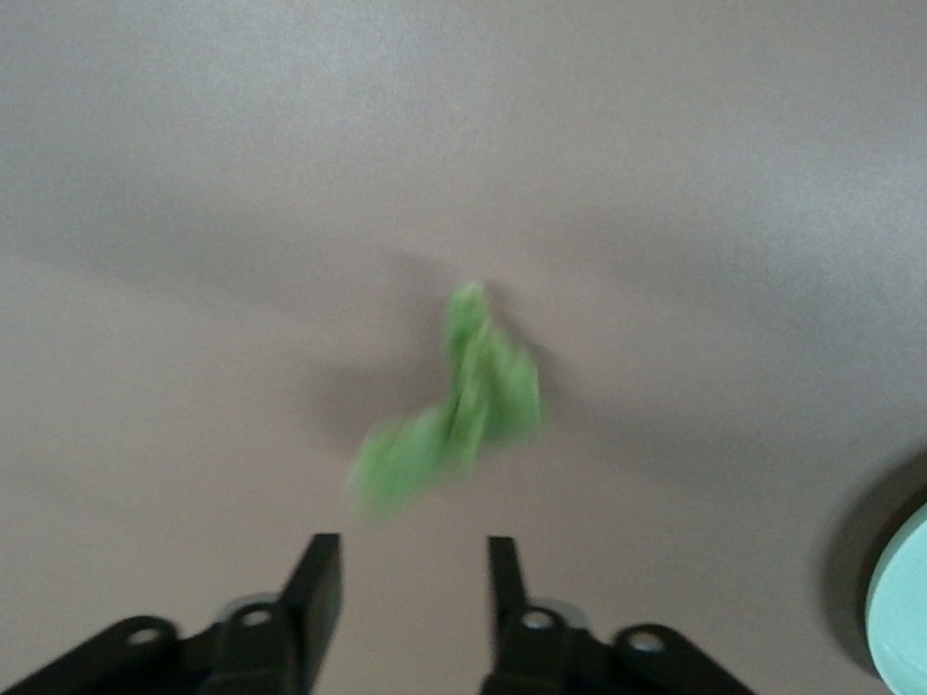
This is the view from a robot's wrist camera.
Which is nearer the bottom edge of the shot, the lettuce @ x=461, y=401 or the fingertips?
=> The fingertips are closer to the bottom edge than the lettuce @ x=461, y=401.
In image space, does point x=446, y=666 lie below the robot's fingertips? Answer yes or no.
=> Yes.
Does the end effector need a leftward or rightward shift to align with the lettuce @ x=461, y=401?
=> It's right for the lettuce @ x=461, y=401.
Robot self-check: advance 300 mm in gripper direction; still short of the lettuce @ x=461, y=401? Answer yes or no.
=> no
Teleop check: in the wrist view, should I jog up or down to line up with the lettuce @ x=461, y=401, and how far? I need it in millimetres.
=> Just 23 mm up.
